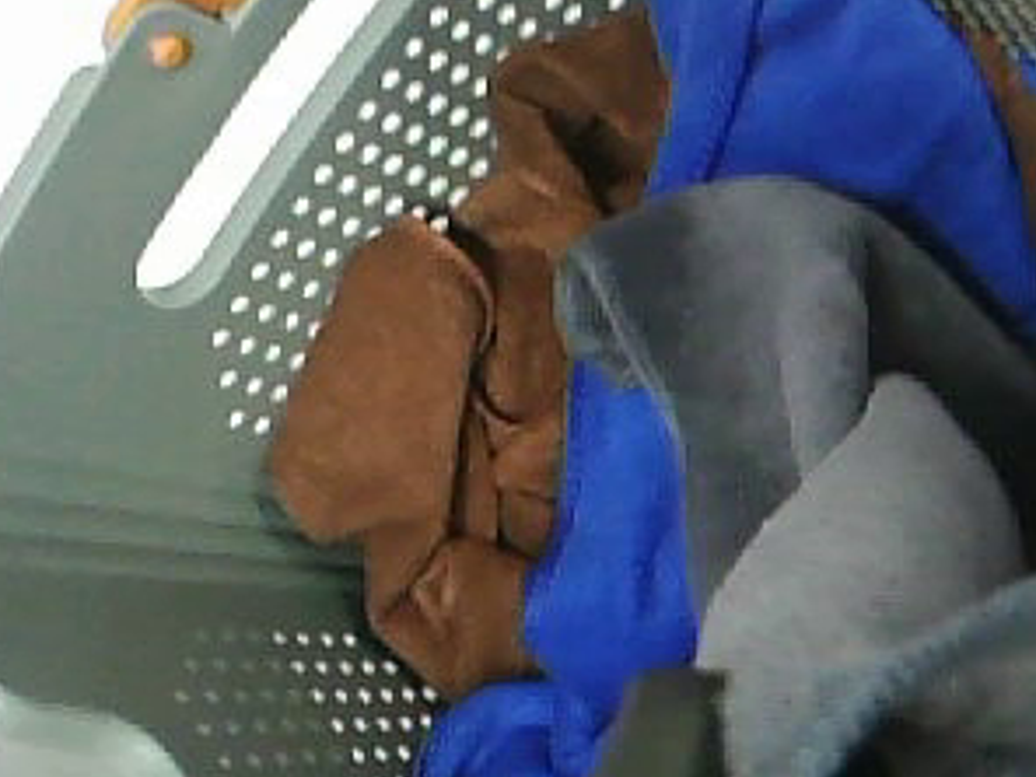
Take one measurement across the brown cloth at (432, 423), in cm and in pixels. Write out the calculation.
True size ~ 17.0 cm
Endpoints: (381, 639), (522, 50)
Size in the image = sqrt((522 - 381)**2 + (639 - 50)**2) = 606 px
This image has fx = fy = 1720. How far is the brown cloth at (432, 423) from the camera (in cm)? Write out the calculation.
Distance = focal length * true size / size in the image = 1720 * 17.0 / 606 = 48.3 cm
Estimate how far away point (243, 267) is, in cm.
45.2
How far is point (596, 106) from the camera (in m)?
0.467
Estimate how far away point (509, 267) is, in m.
0.482
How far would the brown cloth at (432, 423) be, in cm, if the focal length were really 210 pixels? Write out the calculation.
Distance = focal length * true size / size in the image = 210 * 17.0 / 606 = 5.9 cm
